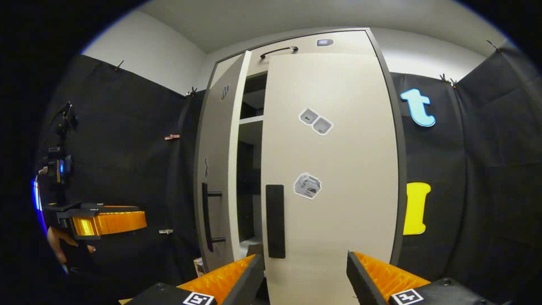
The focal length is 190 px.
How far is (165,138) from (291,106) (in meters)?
1.18

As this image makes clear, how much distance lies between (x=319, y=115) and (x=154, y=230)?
1196 mm

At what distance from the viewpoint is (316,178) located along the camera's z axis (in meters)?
0.29

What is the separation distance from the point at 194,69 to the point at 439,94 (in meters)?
2.44

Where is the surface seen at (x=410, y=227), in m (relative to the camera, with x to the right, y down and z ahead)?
(0.673, 0.400, 0.607)

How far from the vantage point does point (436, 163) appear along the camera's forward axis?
61.4cm

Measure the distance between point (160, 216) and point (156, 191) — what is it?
184 millimetres

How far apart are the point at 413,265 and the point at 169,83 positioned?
2582mm

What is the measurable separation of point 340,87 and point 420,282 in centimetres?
35.7

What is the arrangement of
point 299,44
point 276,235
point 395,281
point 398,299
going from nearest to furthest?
point 398,299 < point 395,281 < point 276,235 < point 299,44

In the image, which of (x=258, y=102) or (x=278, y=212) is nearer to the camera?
(x=278, y=212)

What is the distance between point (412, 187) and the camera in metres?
0.65

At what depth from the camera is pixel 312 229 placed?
27.7 cm

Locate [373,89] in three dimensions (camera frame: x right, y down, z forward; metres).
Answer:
(0.191, -0.148, 0.293)

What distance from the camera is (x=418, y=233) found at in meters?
0.58

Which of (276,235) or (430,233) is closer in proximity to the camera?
(276,235)

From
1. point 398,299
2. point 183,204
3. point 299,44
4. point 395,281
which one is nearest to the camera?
point 398,299

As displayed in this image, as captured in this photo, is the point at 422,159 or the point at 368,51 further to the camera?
the point at 422,159

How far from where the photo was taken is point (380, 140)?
27.1 cm

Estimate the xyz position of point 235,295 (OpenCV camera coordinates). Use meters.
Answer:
(-0.026, 0.089, 0.070)

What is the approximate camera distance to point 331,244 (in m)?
0.26

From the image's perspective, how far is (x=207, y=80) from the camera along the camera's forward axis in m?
1.87

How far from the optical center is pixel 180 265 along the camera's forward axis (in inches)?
35.33
